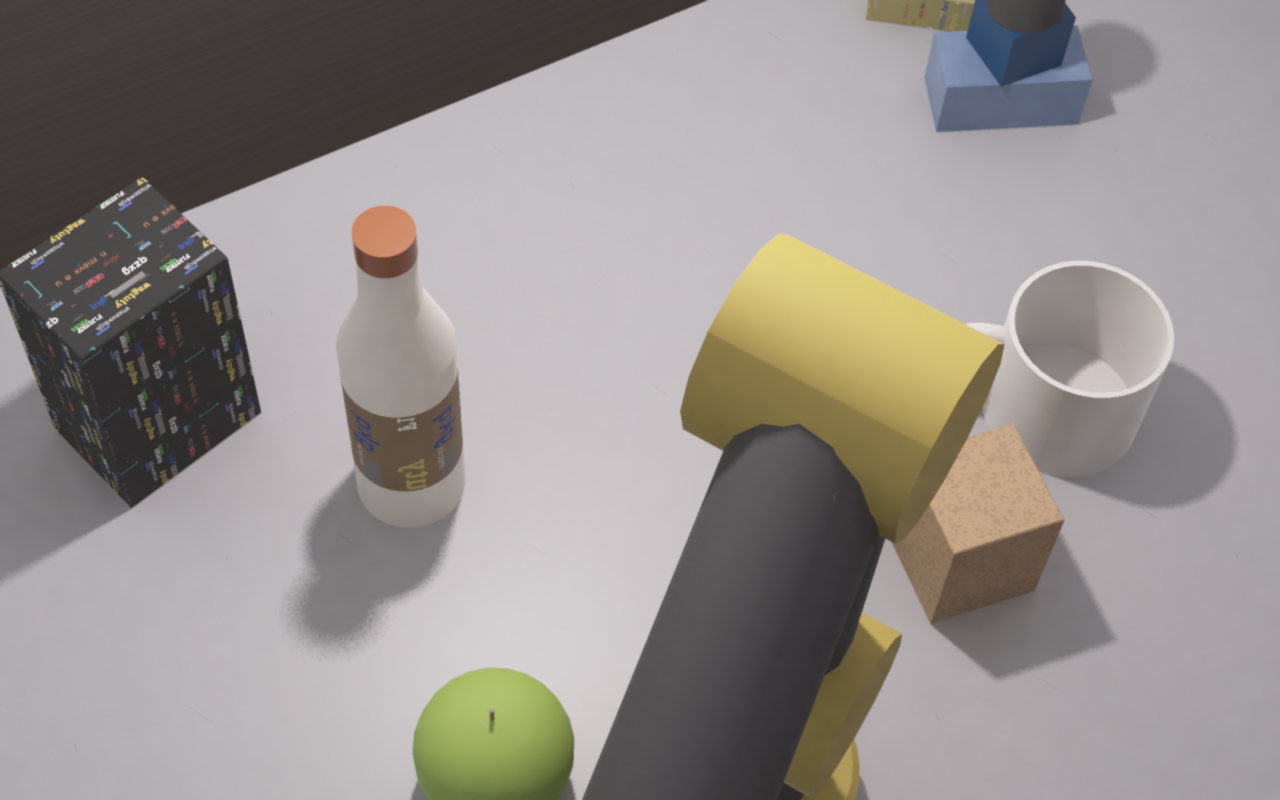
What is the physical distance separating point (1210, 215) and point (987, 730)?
1.251ft

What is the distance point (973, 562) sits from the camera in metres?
1.09

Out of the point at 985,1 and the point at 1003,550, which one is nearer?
the point at 1003,550

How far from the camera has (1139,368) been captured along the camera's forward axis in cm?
120.0

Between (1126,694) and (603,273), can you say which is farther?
(603,273)

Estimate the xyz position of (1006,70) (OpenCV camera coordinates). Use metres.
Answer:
(0.221, -0.199, 1.277)

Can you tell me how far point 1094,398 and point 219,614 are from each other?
1.575 ft

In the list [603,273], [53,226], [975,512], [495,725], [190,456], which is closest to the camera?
[495,725]

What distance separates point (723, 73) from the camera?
4.411 feet

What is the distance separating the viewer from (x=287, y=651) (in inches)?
44.07

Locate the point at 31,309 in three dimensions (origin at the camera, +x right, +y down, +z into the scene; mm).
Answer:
(-302, -45, 1050)

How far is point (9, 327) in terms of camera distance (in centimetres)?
122.2

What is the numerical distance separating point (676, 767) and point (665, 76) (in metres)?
0.69

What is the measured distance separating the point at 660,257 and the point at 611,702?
29.0 centimetres

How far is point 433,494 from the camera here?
3.736ft

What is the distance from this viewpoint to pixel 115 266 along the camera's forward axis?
106.5 cm

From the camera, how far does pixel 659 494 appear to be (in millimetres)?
1179

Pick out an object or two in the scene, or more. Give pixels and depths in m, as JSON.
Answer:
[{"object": "block", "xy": [1008, 105], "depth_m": 1.309}, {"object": "mug", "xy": [1083, 351], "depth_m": 1.235}]
